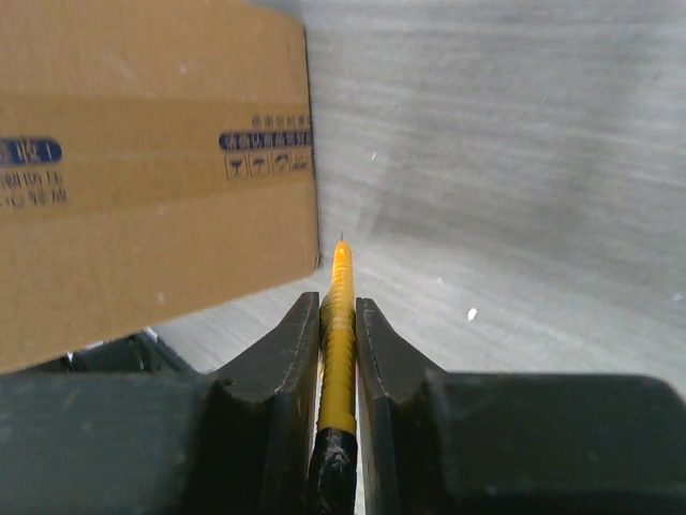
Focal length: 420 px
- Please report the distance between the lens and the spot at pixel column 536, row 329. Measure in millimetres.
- Around 187 millimetres.
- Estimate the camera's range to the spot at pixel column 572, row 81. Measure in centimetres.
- Somewhere near 15.7 centimetres.
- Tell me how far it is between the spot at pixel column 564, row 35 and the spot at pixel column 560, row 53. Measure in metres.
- Best guess: 0.006 metres.
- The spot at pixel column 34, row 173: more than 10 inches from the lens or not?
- no
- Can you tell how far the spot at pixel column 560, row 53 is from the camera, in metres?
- Looks like 0.158 metres.
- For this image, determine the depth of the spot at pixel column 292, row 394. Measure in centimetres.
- Its depth is about 6.5 centimetres.
